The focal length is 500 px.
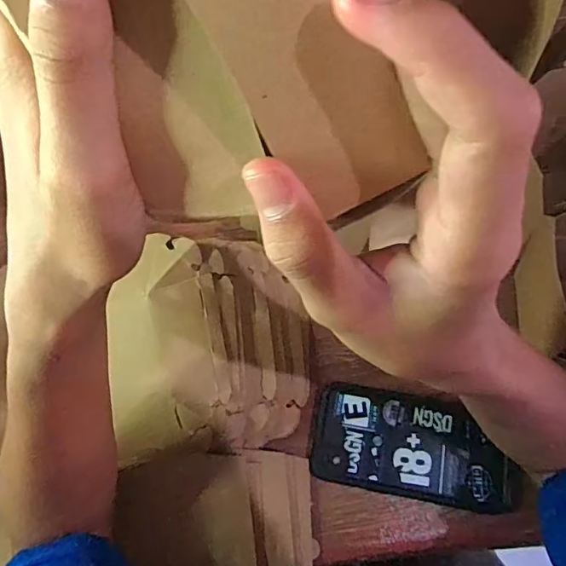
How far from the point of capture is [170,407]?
361 millimetres

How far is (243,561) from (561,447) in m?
0.221

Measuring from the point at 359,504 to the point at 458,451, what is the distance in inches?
3.35

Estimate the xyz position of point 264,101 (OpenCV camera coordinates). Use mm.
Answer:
(-4, -44, 121)

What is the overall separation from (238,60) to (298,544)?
1.137 feet

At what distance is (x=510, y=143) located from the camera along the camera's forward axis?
4.10 inches

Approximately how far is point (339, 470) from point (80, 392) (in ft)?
0.712

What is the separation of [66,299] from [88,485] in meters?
0.164

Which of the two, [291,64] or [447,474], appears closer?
[291,64]

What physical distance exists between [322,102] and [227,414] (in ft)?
0.938

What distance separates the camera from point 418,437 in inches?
15.18

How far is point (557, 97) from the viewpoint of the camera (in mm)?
391

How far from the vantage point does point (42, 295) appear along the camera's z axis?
177 millimetres

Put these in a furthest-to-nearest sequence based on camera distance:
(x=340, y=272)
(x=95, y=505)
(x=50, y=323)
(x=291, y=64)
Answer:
(x=95, y=505), (x=50, y=323), (x=340, y=272), (x=291, y=64)

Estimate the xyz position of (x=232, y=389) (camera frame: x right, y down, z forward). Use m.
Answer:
(-0.038, 0.079, 0.373)

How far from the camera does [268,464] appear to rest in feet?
1.232

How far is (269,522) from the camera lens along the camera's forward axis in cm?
36.2

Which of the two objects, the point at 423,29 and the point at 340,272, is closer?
the point at 423,29

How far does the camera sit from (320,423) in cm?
39.7

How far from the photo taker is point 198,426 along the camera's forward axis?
1.194 feet

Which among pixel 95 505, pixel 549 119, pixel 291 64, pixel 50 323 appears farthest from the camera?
pixel 549 119

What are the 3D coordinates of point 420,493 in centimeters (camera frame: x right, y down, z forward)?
(10.3, 15.7, 37.5)

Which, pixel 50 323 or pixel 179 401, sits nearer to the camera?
pixel 50 323
